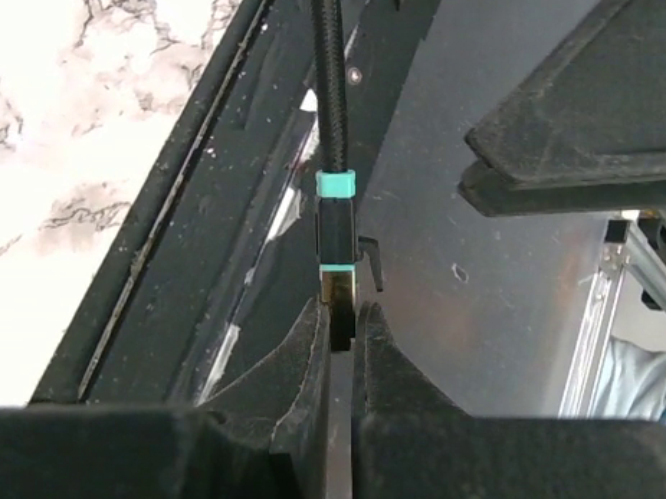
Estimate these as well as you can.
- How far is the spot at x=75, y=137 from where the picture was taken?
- Its depth is about 29.0 centimeters.
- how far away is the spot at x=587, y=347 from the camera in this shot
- The spot at x=587, y=347 sits about 66.4 centimeters away.
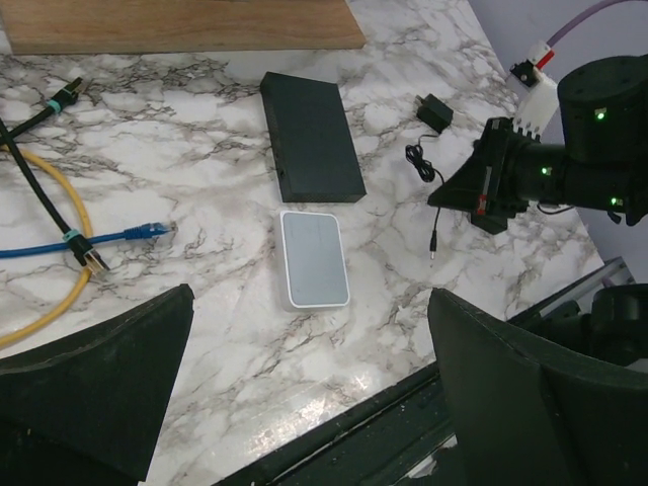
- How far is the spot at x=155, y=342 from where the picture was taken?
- Its depth is about 11.8 centimeters.
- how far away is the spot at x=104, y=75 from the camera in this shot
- The spot at x=104, y=75 sits about 39.5 centimeters away.
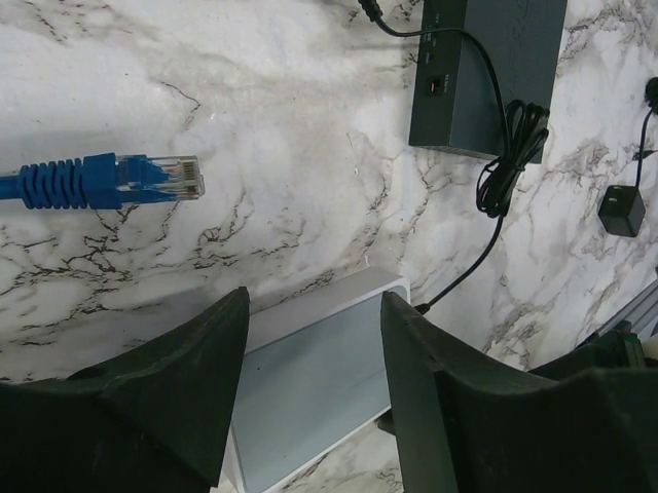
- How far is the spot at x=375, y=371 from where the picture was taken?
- Its depth is about 19.4 centimeters.
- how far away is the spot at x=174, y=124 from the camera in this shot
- The spot at x=174, y=124 sits about 13.7 centimeters away.
